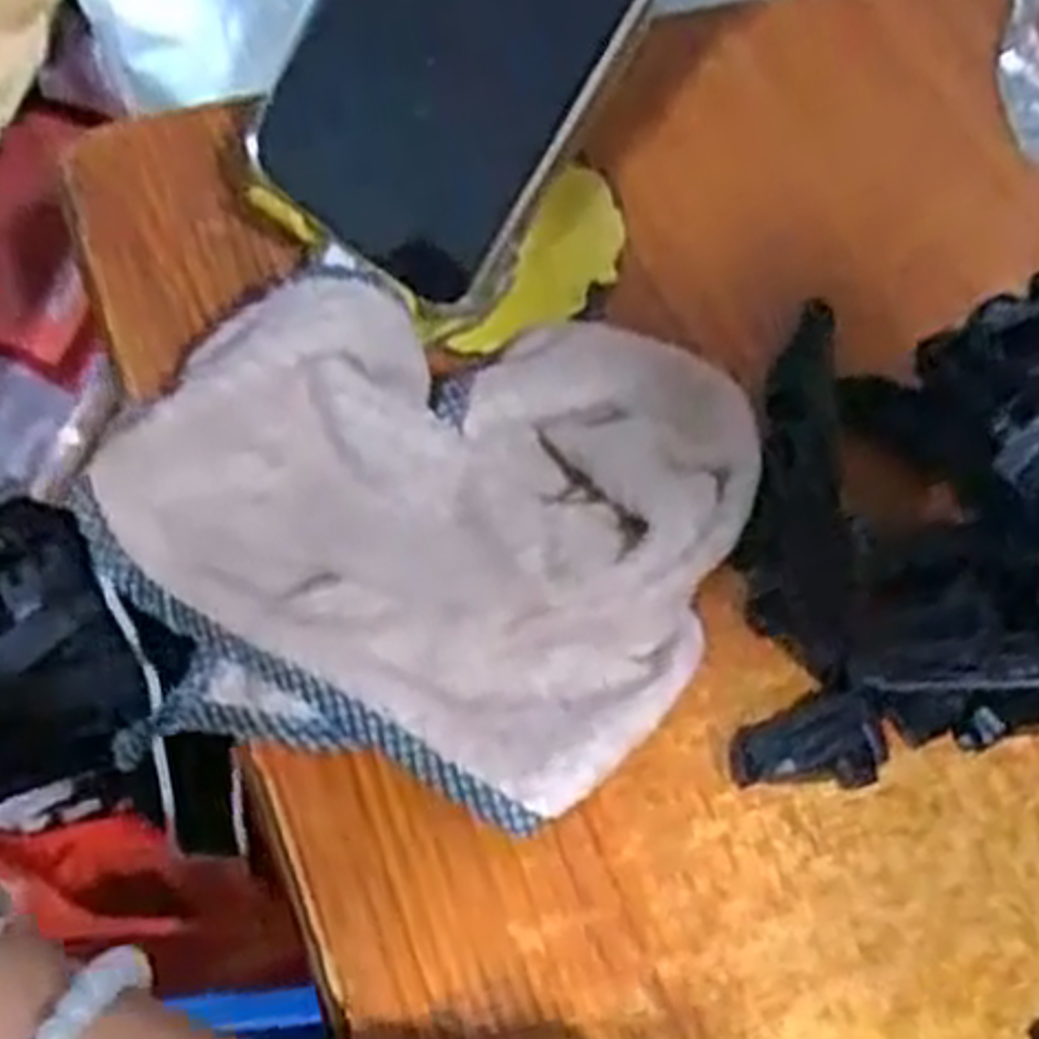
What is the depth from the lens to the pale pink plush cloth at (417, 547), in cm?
40.1
